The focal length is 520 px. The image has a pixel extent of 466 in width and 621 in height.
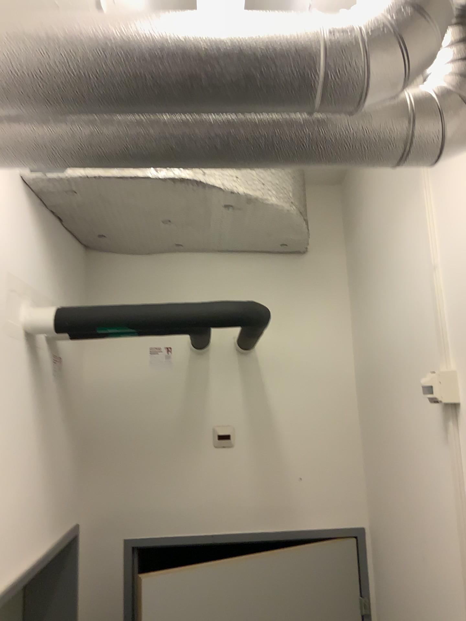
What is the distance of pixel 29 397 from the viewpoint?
1549 mm

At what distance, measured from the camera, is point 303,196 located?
8.11ft

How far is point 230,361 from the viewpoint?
2.26 m

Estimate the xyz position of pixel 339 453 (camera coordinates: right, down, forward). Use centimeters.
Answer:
(47, 65, 224)

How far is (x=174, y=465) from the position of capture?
2174mm

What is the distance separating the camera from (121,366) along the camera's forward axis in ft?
7.32

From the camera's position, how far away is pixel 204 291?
230cm

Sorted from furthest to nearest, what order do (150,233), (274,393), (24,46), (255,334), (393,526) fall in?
(274,393)
(150,233)
(393,526)
(255,334)
(24,46)

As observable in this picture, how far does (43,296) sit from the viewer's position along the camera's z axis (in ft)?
5.56

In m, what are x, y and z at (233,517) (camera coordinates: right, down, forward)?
(0.00, 0.89, 2.15)

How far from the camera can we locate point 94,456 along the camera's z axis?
2.15 metres

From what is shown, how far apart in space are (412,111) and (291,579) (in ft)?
5.76

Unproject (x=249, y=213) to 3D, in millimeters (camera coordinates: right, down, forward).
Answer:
(66, -331, 1894)

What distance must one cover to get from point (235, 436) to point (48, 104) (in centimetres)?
168

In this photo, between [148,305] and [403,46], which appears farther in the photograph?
[148,305]

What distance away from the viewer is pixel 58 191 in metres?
1.66

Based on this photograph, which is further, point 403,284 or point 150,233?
point 150,233

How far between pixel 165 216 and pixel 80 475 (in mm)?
1126

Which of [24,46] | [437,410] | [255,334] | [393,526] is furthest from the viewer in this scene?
[393,526]

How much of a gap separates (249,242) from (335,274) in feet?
1.48

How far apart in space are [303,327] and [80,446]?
3.57ft

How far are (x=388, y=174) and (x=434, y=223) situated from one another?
0.43 meters

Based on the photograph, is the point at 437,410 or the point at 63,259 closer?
the point at 437,410
